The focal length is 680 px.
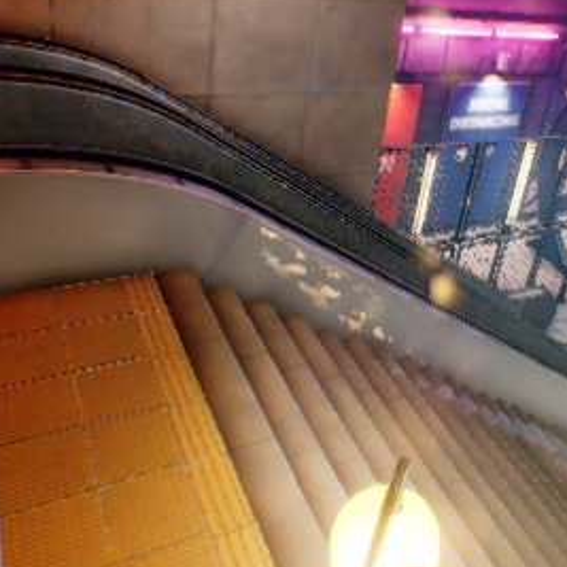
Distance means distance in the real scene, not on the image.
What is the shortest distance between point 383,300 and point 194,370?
8.98 ft

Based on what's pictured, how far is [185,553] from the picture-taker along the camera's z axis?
4.01m

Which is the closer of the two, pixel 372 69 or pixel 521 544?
pixel 521 544

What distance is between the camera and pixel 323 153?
36.8 feet

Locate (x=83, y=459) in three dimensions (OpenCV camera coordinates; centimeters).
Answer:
(-106, 96, 448)

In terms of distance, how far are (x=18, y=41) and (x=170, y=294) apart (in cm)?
440

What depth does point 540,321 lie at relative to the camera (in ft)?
51.0

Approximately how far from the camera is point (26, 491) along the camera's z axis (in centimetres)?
430

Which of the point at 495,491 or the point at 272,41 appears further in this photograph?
the point at 272,41

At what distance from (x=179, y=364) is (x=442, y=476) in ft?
8.11

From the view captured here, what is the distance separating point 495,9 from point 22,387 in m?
14.7

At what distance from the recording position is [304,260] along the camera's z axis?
6534mm

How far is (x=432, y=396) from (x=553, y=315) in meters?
9.52

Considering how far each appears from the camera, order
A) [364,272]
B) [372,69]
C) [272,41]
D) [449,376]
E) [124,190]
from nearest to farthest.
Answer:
[124,190] < [364,272] < [449,376] < [272,41] < [372,69]

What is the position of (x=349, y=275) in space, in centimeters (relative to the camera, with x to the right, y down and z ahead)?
(69, -11, 686)

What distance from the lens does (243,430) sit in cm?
470

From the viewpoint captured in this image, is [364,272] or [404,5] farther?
[404,5]

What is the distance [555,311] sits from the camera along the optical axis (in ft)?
51.0

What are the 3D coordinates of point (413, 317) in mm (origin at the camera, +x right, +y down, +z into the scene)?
(1479, 362, 7595)

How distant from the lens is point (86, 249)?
5673 mm

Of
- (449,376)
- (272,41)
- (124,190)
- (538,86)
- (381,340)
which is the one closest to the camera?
(124,190)

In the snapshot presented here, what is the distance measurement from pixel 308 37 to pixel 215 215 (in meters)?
5.15

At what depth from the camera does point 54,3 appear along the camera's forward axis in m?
8.61
